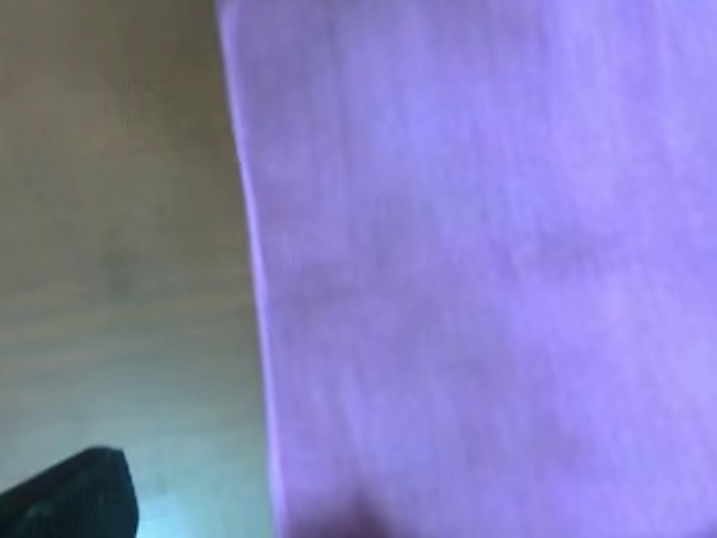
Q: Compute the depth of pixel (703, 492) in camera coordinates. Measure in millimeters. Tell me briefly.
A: Depth: 300 millimeters.
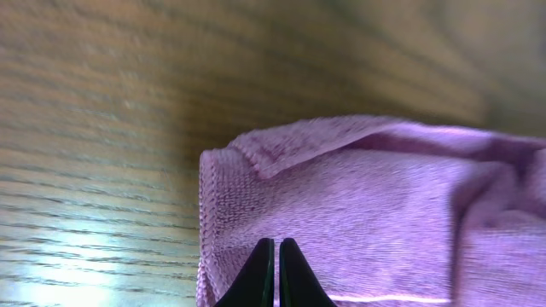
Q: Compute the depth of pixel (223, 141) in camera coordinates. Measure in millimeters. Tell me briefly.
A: Depth: 126 millimeters.
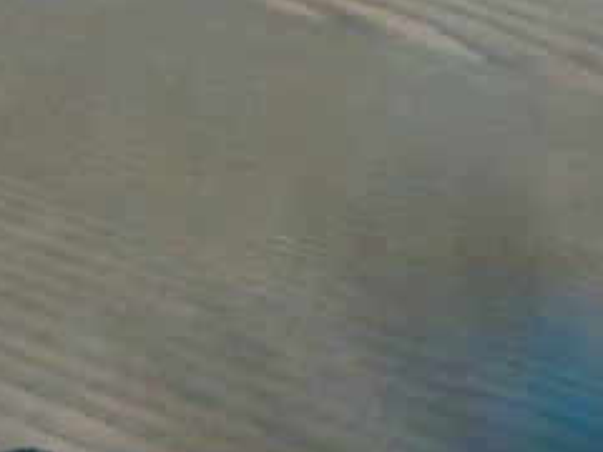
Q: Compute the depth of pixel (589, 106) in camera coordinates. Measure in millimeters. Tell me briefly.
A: Depth: 288 millimeters.
